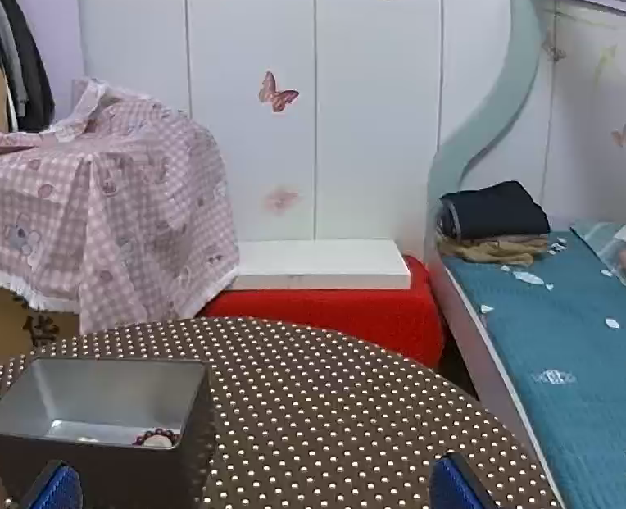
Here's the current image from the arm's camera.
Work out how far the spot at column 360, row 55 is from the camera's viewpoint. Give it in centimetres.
156
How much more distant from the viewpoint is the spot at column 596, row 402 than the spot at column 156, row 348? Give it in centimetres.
36
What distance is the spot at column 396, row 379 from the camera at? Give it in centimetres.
45
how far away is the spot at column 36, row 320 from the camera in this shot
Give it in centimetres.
105
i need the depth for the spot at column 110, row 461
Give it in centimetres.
27
